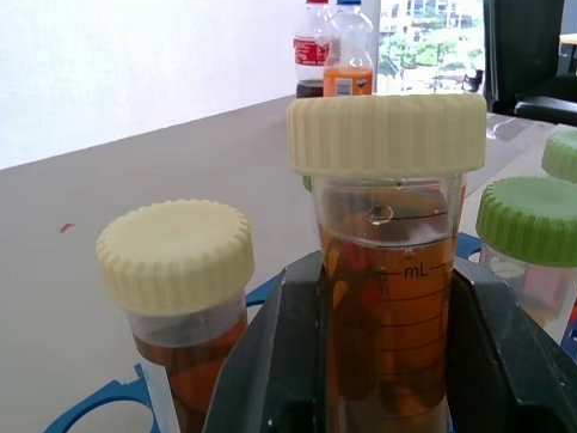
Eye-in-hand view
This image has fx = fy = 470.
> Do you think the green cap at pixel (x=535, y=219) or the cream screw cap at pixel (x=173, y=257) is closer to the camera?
Between the cream screw cap at pixel (x=173, y=257) and the green cap at pixel (x=535, y=219), the nearer to the camera turns out to be the cream screw cap.
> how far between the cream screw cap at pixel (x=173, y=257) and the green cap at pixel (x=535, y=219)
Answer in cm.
Straight-line distance, the cream screw cap at pixel (x=173, y=257) to the green cap at pixel (x=535, y=219): 9.7 centimeters.
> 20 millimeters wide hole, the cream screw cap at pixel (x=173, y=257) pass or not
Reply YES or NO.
NO
